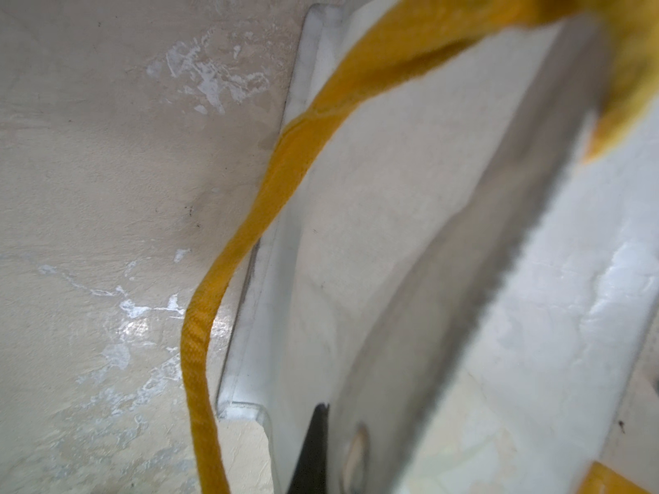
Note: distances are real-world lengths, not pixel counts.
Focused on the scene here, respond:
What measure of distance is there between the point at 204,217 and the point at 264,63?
0.375 ft

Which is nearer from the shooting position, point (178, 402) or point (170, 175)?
point (170, 175)

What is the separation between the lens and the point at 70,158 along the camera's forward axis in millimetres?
173

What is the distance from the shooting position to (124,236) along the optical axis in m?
0.19

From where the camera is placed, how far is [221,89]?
0.19 metres

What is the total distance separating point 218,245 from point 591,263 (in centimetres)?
27.3

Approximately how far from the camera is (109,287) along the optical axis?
0.20 m

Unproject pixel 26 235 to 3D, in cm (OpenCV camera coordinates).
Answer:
(-18.5, -0.7, 17.4)

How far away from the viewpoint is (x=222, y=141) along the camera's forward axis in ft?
0.66

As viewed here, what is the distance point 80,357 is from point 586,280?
14.29 inches

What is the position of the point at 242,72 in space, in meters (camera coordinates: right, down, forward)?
(-0.061, -0.116, 0.195)

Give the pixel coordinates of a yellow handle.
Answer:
[251, 240]

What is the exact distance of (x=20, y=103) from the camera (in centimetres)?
15.9

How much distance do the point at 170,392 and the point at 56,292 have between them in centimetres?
10.7

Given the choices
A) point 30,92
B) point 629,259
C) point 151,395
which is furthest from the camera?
point 151,395

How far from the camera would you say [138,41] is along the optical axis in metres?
0.17

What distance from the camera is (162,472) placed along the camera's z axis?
0.25m
